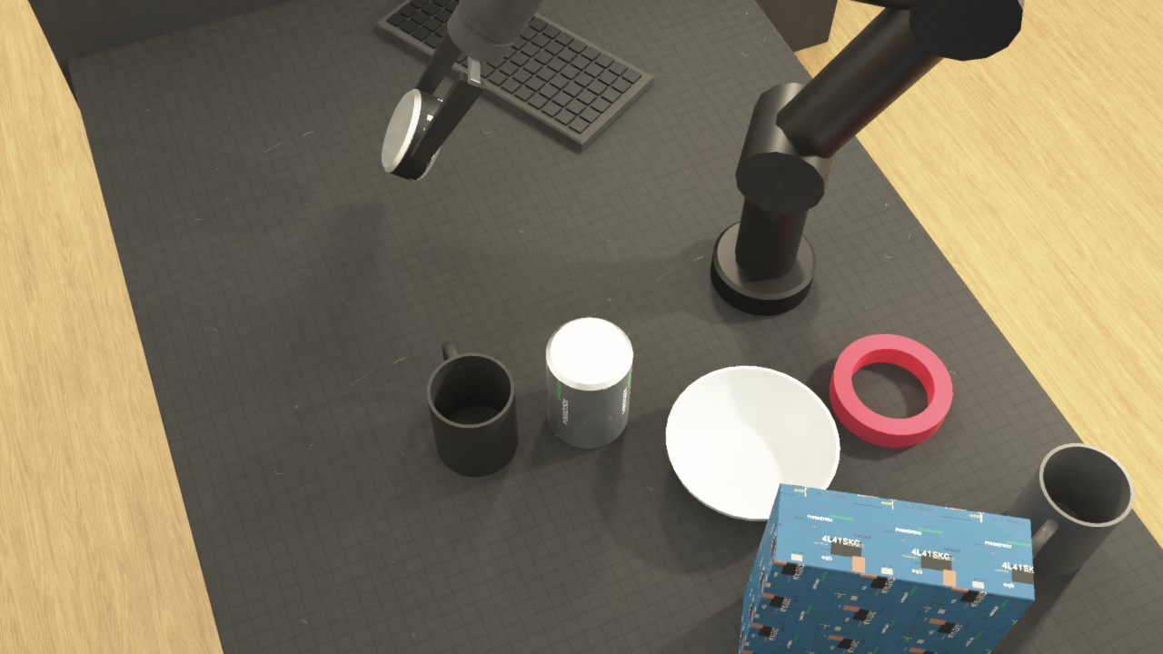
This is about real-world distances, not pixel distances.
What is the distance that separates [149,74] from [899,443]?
0.904m

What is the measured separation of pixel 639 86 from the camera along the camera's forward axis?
1.331 meters

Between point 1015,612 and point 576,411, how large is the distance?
0.389 meters

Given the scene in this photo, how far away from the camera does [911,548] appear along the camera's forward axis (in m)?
0.814

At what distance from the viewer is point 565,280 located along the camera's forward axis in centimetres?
119.9

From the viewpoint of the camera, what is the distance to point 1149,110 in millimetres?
2441

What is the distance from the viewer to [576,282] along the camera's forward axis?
1.197 meters

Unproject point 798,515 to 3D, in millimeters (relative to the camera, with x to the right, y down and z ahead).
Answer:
(149, 129, 827)

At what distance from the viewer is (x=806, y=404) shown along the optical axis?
108.6 centimetres

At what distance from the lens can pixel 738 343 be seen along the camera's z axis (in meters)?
1.158

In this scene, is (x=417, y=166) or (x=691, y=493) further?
(x=417, y=166)

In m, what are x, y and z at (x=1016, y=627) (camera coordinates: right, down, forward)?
(0.361, 0.250, 1.002)

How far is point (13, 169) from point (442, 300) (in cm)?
151.7

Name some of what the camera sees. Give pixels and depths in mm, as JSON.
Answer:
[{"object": "box", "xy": [883, 577], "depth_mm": 803}]

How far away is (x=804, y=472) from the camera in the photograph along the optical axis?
3.508 feet

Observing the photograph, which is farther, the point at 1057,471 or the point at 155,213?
the point at 155,213

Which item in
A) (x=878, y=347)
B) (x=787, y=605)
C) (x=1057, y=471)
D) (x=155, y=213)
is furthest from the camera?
(x=155, y=213)

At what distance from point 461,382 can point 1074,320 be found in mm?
1461
